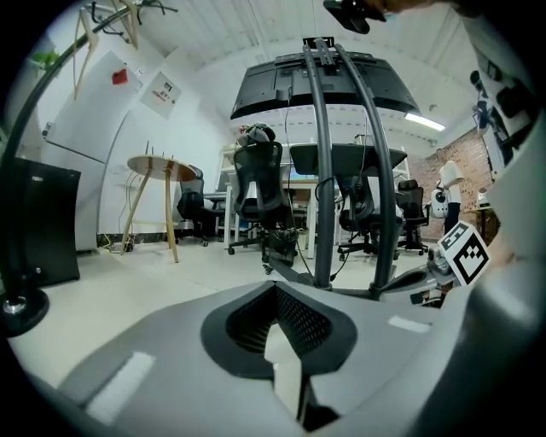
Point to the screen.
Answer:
[293,82]

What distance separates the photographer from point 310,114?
251.1 centimetres

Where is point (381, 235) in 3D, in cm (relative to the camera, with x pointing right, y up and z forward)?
(33.4, -5.1, 32.0)

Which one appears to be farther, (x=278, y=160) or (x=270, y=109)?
(x=278, y=160)

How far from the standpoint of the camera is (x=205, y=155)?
82.11 inches

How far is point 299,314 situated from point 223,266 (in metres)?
0.88

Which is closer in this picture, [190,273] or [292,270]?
[292,270]

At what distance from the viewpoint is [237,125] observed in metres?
2.86

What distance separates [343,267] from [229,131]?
3.59 metres

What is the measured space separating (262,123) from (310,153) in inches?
34.78

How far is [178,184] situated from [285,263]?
1.75 m

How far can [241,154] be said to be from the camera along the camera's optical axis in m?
1.15

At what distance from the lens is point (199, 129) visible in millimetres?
1798

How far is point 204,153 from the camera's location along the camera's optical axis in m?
2.06

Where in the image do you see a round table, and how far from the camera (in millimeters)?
(162, 166), 742 millimeters

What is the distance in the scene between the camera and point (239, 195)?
1.22 metres

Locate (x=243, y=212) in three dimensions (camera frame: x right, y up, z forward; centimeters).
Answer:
(-24.5, 5.5, 110.7)

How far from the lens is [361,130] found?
238.1 cm

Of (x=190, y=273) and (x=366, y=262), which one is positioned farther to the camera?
(x=366, y=262)
